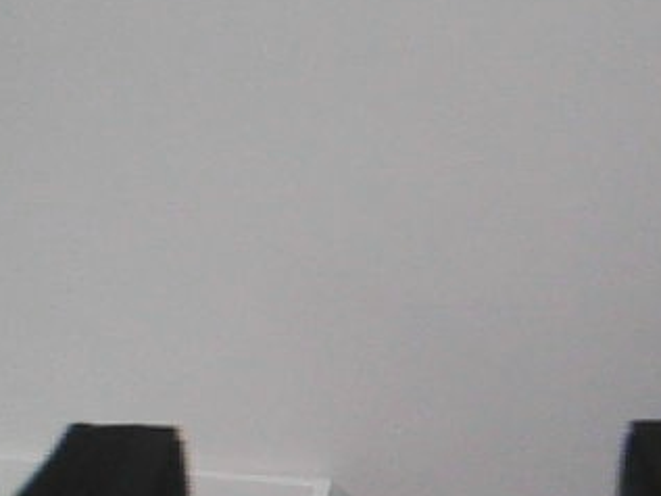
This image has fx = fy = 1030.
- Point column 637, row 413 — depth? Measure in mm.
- Close to 703 millimetres.
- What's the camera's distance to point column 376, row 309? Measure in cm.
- Its depth is about 70.7 centimetres.
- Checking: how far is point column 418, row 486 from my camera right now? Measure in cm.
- Approximately 73.6 centimetres.
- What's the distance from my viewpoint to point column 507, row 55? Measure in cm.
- It's roughly 65.7 centimetres from the lens.
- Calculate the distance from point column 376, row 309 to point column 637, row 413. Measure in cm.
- My estimate is 19.2 centimetres.
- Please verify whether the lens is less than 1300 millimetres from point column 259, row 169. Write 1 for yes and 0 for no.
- 1
